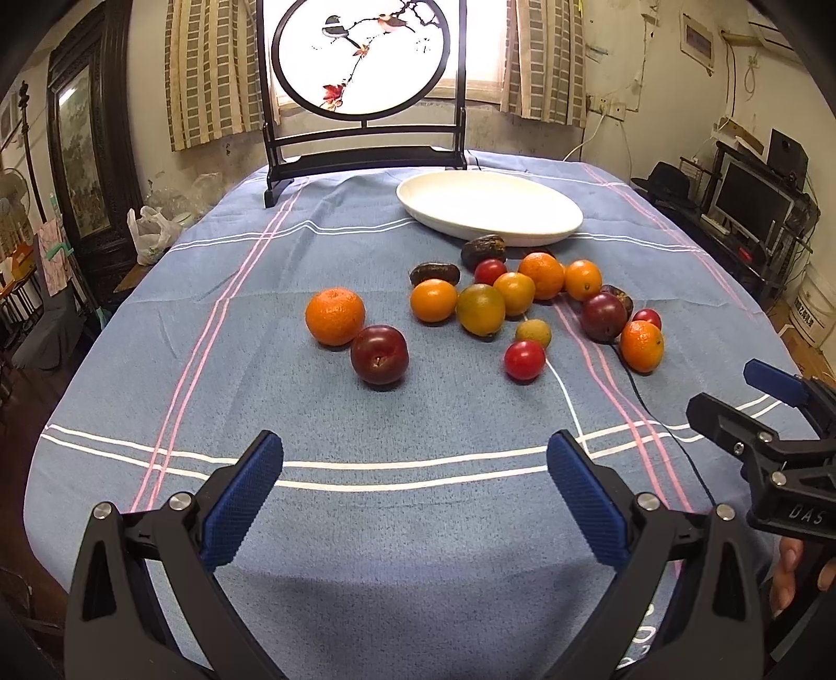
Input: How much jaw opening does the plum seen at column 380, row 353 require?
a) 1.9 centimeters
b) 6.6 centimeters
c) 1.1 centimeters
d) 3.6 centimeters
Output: d
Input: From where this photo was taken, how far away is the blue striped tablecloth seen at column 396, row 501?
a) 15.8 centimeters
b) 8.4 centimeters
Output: a
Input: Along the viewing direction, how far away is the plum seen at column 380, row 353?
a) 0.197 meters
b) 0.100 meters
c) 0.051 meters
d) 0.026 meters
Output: a
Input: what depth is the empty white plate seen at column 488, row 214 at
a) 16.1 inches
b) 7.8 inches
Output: a
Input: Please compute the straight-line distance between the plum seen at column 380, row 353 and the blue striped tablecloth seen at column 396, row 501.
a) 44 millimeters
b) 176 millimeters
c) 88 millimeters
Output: c
